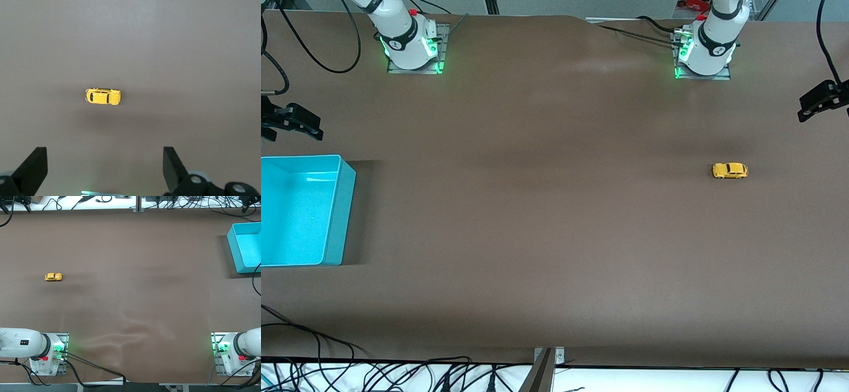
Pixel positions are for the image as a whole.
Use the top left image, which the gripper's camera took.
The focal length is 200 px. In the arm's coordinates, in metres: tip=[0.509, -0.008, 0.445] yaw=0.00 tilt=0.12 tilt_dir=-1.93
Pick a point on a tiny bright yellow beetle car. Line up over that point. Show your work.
Tiny bright yellow beetle car: at (103, 96)
Going straight down, the gripper lands at: (120, 67)
Offset right in the image ~ -0.054 m
Offset up in the image ~ -0.080 m
Image right, in the arm's axes = (cos(yaw), sin(yaw)) = (cos(0.00), sin(0.00)) = (1.000, 0.000)
Image up, in the arm's axes = (-sin(yaw), cos(yaw)) = (0.000, 1.000)
Move = offset right * image right + offset up * image up = -0.054 * (1.000, 0.000) + (-0.080) * (0.000, 1.000) = (-0.054, -0.080) m
Target = tip + move = (0.509, -0.008) + (-0.054, -0.080) = (0.455, -0.088) m
Length of the move = sqrt((-0.054)**2 + (-0.080)**2) = 0.097 m
Lined up already (within 0.02 m)? 0.097 >= 0.02, so no
